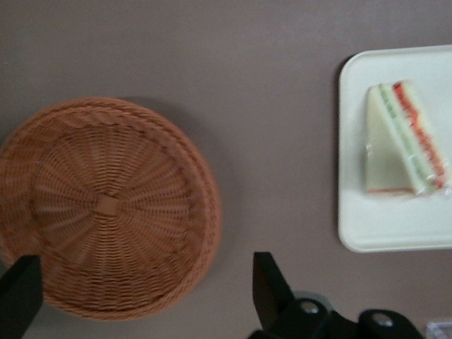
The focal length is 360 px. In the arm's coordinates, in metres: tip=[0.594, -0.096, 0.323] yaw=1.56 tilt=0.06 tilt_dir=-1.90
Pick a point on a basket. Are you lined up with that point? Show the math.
Basket: at (100, 189)
Where the gripper would land: (195, 149)
Gap right in the picture ≈ -0.129 m
Gap up in the picture ≈ -0.063 m
Picture right, in the arm's axes = (cos(yaw), sin(yaw)) = (cos(1.56), sin(1.56)) = (0.011, 1.000)
Picture up, in the arm's axes = (-sin(yaw), cos(yaw)) = (-1.000, 0.011)
Move = gap right × picture right + gap up × picture up = -0.129 × (0.011, 1.000) + (-0.063) × (-1.000, 0.011) = (0.062, -0.130) m
Target = tip + move = (0.594, -0.096) + (0.062, -0.130) = (0.656, -0.226) m
Distance to move = √(0.062² + (-0.130)²) = 0.144 m
Lined up (within 0.02 m)? 0.144 ≥ 0.02, so no
